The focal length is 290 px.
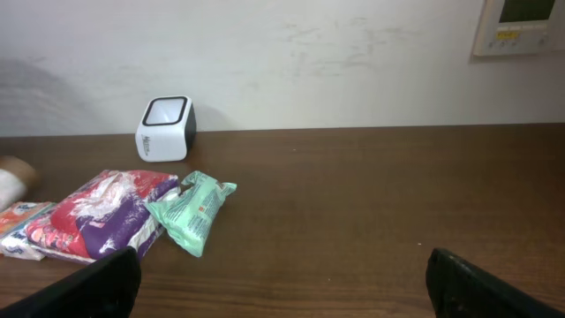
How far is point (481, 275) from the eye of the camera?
7.2 cm

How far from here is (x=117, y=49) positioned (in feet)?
1.892

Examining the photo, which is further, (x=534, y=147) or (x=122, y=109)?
(x=122, y=109)

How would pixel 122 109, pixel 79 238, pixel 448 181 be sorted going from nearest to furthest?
pixel 79 238 → pixel 448 181 → pixel 122 109

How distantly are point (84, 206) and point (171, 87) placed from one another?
1.161 ft

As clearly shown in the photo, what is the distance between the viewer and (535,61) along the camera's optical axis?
1.770 feet

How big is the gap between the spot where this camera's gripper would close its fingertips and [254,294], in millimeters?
213

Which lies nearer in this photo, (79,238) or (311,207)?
(79,238)

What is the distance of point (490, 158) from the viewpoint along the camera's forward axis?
1.585 feet

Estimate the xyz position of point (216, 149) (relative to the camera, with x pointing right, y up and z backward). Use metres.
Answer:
(-0.126, 0.017, -0.571)

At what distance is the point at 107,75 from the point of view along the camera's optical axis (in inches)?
23.82

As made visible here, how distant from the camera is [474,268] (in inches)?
3.00

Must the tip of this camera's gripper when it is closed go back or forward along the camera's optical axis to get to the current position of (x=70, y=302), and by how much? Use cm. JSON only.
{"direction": "back", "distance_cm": 2.9}

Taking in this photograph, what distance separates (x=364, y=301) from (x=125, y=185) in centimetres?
29.9

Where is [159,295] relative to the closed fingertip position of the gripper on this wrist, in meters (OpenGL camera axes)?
(-0.121, -0.103, -0.191)

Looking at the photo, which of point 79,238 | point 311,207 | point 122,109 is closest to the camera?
point 79,238

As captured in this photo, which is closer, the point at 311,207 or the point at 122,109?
the point at 311,207

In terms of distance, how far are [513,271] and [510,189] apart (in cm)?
16.5

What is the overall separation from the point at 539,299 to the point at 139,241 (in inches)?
15.59

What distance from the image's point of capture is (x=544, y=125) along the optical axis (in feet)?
1.914

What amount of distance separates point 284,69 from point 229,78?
117mm

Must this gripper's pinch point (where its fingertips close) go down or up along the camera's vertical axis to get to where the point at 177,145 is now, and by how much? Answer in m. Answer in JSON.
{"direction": "up", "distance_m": 0.058}

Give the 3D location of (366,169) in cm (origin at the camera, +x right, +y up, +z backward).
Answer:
(14.4, -1.8, -47.6)

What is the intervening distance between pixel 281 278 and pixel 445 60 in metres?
0.515

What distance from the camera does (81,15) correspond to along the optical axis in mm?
550

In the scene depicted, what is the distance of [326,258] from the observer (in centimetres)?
31.6

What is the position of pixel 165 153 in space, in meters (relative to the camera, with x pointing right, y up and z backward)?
(-0.209, 0.009, -0.523)
